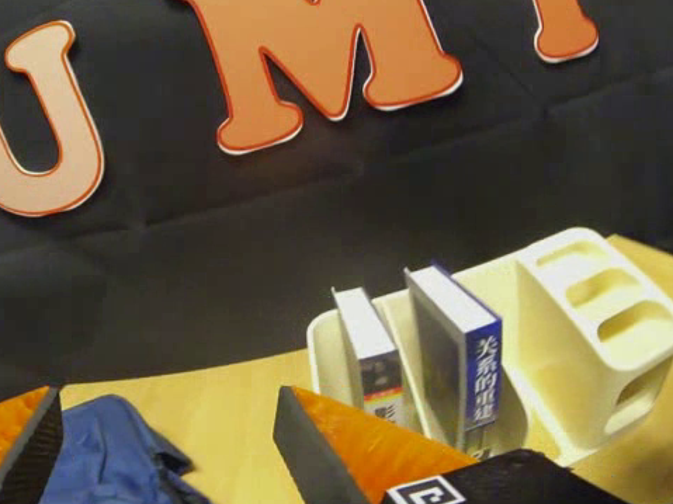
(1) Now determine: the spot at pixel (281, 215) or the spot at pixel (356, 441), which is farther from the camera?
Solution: spot at pixel (281, 215)
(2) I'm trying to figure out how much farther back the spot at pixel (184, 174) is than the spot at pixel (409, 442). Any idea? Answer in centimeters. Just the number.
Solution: 50.4
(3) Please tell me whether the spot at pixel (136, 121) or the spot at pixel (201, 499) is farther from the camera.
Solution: spot at pixel (136, 121)
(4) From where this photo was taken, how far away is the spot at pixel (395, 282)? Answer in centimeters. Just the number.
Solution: 78.0
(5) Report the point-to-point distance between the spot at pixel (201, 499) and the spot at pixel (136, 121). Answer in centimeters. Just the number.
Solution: 57.6
